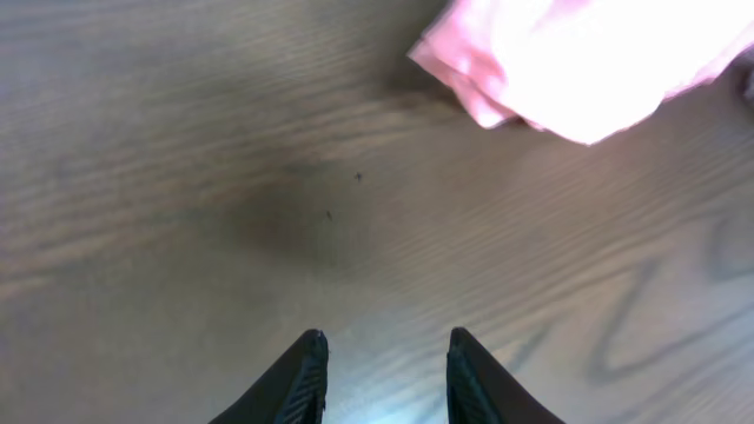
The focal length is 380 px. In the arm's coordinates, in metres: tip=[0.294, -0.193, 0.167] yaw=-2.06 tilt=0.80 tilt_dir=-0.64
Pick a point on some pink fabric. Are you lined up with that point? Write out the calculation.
Pink fabric: at (537, 68)
Going straight down, the gripper lands at: (340, 345)
Gap right in the image: about 0.105 m
Gap up in the image: about 0.157 m
Image right, in the arm's axes = (cos(yaw), sin(yaw)) = (cos(-2.06), sin(-2.06)) = (-0.470, -0.883)
Image up, in the arm's axes = (-sin(yaw), cos(yaw)) = (0.883, -0.470)
Move = gap right * image right + gap up * image up = 0.105 * (-0.470, -0.883) + 0.157 * (0.883, -0.470) = (0.089, -0.167) m
New position = tip + move = (0.294, -0.193) + (0.089, -0.167) = (0.383, -0.360) m
Distance to move = sqrt(0.089^2 + (-0.167)^2) = 0.189 m
Lined up (within 0.02 m)? 0.189 >= 0.02, so no
